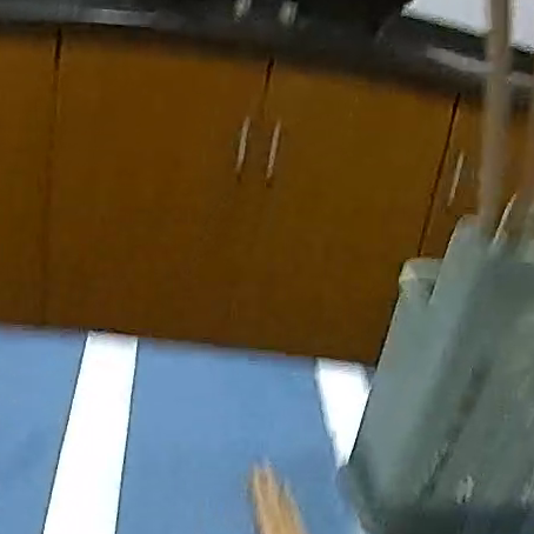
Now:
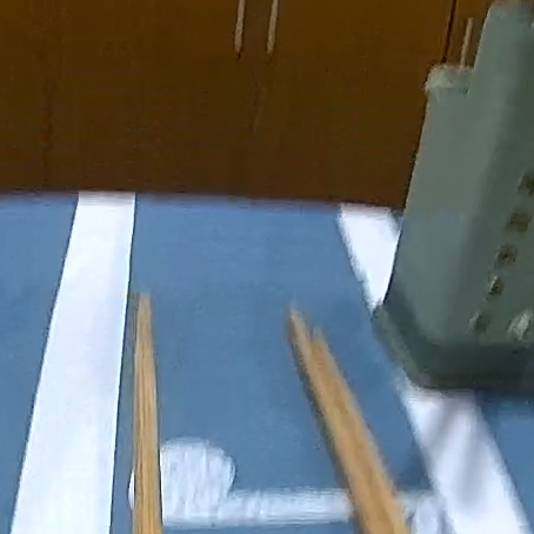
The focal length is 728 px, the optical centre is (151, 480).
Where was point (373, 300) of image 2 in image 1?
[340, 456]
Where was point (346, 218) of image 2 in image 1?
[323, 373]
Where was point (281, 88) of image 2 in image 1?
[277, 213]
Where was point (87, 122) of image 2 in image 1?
[89, 233]
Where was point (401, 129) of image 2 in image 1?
[388, 258]
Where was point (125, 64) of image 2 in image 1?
[130, 178]
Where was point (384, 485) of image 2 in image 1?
out of view
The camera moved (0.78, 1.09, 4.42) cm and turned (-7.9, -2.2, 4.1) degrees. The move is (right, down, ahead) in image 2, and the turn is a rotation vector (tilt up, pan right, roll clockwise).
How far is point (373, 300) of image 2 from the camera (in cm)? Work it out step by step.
Match in image 1: (340, 456)
Lens distortion: too large to triangulate
Depth ≈ 30.0 cm
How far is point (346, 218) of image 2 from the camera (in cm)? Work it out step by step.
Match in image 1: (323, 373)
Lens distortion: too large to triangulate
Depth ≈ 35.3 cm
